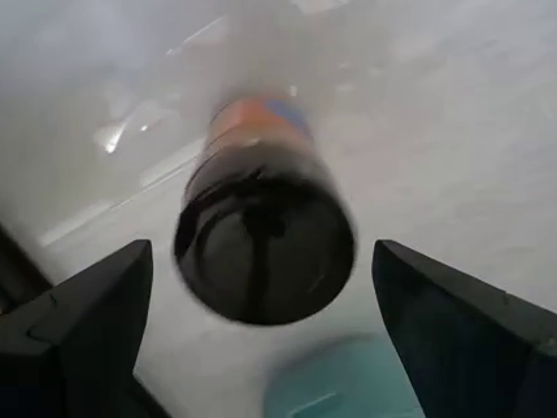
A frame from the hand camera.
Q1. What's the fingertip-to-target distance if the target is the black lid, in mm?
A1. 12mm.

